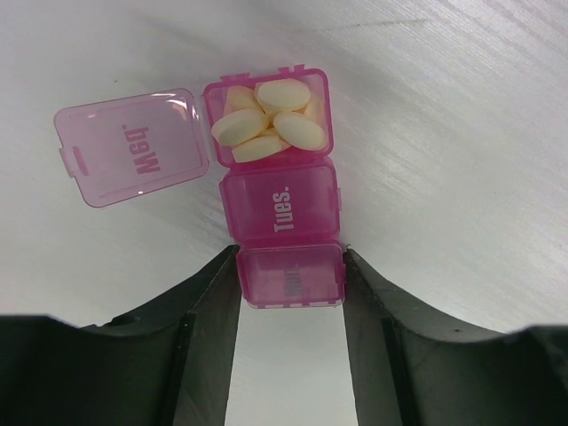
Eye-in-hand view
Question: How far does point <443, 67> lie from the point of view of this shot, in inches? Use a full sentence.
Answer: Seen from the camera, point <443, 67> lies at a depth of 4.7 inches.

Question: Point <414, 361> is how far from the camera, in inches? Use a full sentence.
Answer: From the lens, point <414, 361> is about 2.3 inches away.

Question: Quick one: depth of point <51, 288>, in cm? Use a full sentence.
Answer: The camera sees point <51, 288> at a depth of 17.0 centimetres.

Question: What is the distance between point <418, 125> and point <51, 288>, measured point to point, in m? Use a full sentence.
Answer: Between point <418, 125> and point <51, 288>, the distance is 0.185 metres.

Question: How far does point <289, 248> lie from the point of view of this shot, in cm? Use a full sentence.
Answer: Point <289, 248> appears at a camera distance of 12.5 centimetres.

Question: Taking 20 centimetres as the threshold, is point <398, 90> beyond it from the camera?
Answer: Nope

